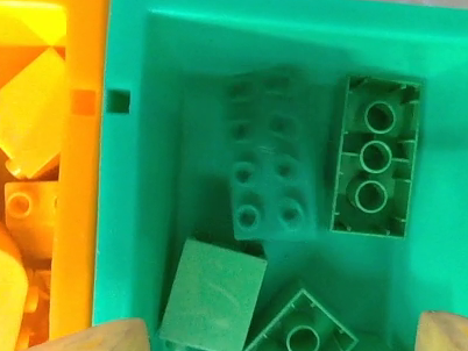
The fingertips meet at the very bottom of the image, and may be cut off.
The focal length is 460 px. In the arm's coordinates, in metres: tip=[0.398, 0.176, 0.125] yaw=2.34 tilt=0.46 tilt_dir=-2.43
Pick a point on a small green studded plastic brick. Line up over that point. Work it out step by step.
Small green studded plastic brick: at (378, 141)
Spot straight below the gripper: (273, 249)
Gap right in the image ≈ 0.042 m
Gap up in the image ≈ 0.045 m
Image right, in the arm's axes = (cos(yaw), sin(yaw)) = (cos(2.34), sin(2.34)) = (-0.696, 0.718)
Image up, in the arm's axes = (-sin(yaw), cos(yaw)) = (-0.718, -0.696)
Move = gap right * image right + gap up * image up = 0.042 * (-0.696, 0.718) + 0.045 * (-0.718, -0.696) = (-0.062, -0.001) m
Target = tip + move = (0.398, 0.176) + (-0.062, -0.001) = (0.336, 0.175) m
Length of the move = sqrt((-0.062)^2 + (-0.001)^2) = 0.062 m
Lined up before the move (within 0.02 m)? 0.062 >= 0.02, so no
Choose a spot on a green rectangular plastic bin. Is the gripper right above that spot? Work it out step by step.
Green rectangular plastic bin: at (182, 36)
Spot straight below the gripper: (273, 249)
Gap right in the image ≈ -0.028 m
Gap up in the image ≈ 0.077 m
Image right, in the arm's axes = (cos(yaw), sin(yaw)) = (cos(2.34), sin(2.34)) = (-0.696, 0.718)
Image up, in the arm's axes = (-sin(yaw), cos(yaw)) = (-0.718, -0.696)
Move = gap right * image right + gap up * image up = -0.028 * (-0.696, 0.718) + 0.077 * (-0.718, -0.696) = (-0.036, -0.074) m
Target = tip + move = (0.398, 0.176) + (-0.036, -0.074) = (0.362, 0.102) m
Length of the move = sqrt((-0.036)^2 + (-0.074)^2) = 0.082 m
Lined up (within 0.02 m)? 0.082 >= 0.02, so no
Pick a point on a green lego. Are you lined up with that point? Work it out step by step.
Green lego: at (218, 280)
Spot straight below the gripper: (273, 249)
Gap right in the image ≈ -0.021 m
Gap up in the image ≈ -0.006 m
Image right, in the arm's axes = (cos(yaw), sin(yaw)) = (cos(2.34), sin(2.34)) = (-0.696, 0.718)
Image up, in the arm's axes = (-sin(yaw), cos(yaw)) = (-0.718, -0.696)
Move = gap right * image right + gap up * image up = -0.021 * (-0.696, 0.718) + (-0.006) * (-0.718, -0.696) = (0.019, -0.011) m
Target = tip + move = (0.398, 0.176) + (0.019, -0.011) = (0.417, 0.165) m
Length of the move = sqrt(0.019^2 + (-0.011)^2) = 0.022 m
Lined up (within 0.02 m)? 0.022 >= 0.02, so no
